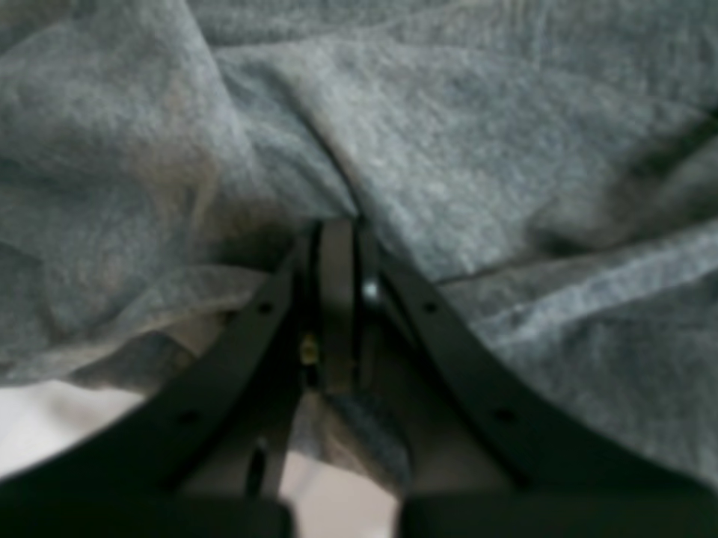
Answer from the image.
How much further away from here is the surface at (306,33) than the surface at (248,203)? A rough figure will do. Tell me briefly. 0.03 m, approximately.
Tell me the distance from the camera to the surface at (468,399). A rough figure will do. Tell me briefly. 0.06 m or so.
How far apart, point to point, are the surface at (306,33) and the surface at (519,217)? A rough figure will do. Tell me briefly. ~0.10 m
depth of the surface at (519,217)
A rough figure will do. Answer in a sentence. It's about 0.12 m away.
